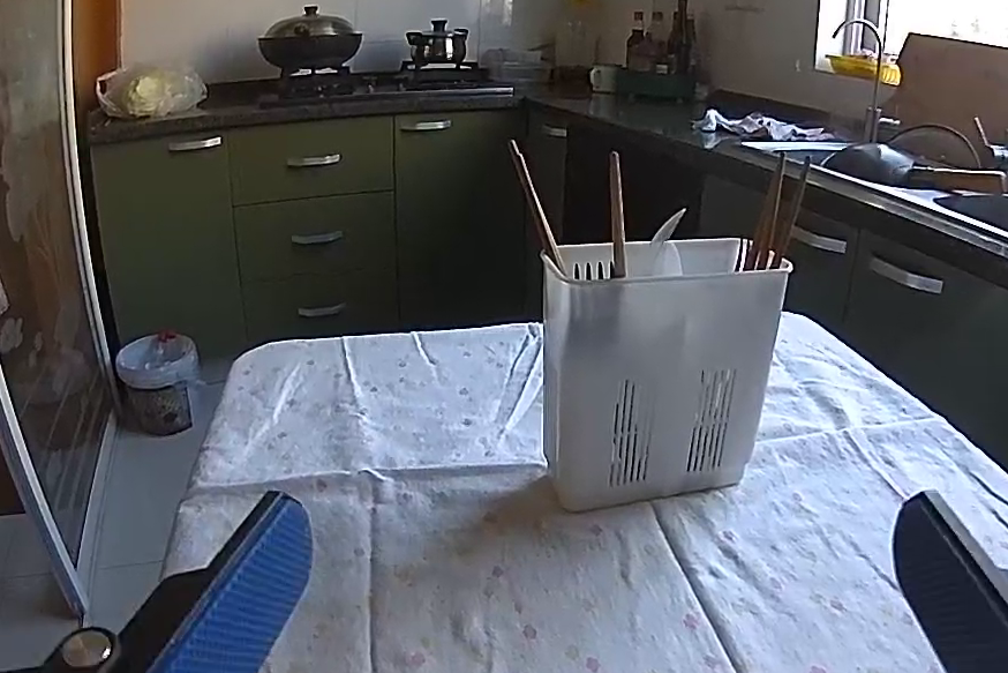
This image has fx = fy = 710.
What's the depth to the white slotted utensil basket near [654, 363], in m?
0.405 meters.
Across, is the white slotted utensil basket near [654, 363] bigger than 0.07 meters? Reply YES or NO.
YES.
